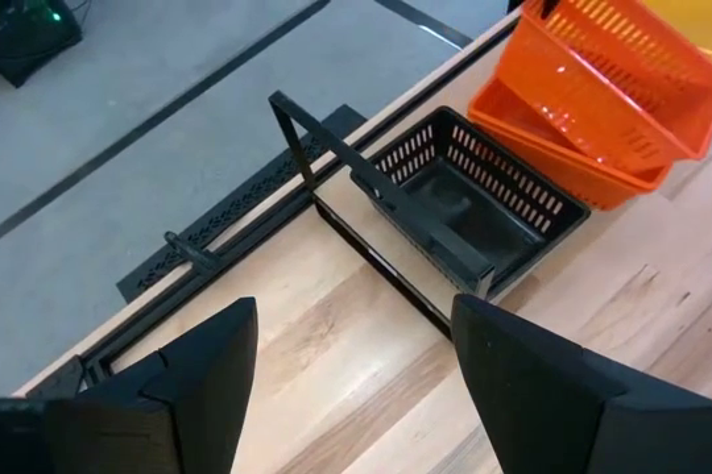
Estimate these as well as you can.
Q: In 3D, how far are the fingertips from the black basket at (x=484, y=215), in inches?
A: roughly 12.9 inches
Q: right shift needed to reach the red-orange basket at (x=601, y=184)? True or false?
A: true
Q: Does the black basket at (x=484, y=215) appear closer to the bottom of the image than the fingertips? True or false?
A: false
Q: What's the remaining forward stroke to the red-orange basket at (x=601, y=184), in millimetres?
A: roughly 216 millimetres
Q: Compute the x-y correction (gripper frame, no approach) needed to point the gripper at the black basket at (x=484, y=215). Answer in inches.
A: right: 5.8 inches and down: 2.3 inches
